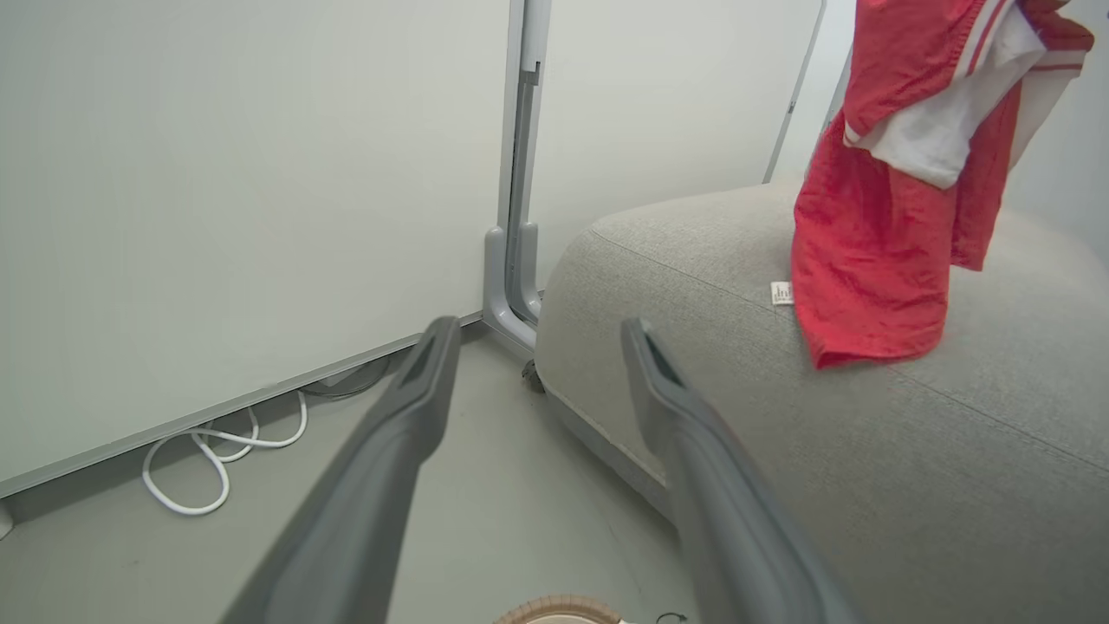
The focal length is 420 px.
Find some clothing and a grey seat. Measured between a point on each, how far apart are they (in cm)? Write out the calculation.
Clothing: pixel (964, 63), depth: about 26.4 cm
Grey seat: pixel (933, 456), depth: about 27.1 cm
Gap across the image: about 26.2 cm
Depth gap = 27.1 - 26.4 = 0.7 cm
Total distance = sqrt(gap across the image^2 + depth gap^2) = sqrt(26.2^2 + 0.7^2) = 26.2 cm
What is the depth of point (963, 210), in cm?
30.7
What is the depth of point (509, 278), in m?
0.819
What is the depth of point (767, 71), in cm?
111.9
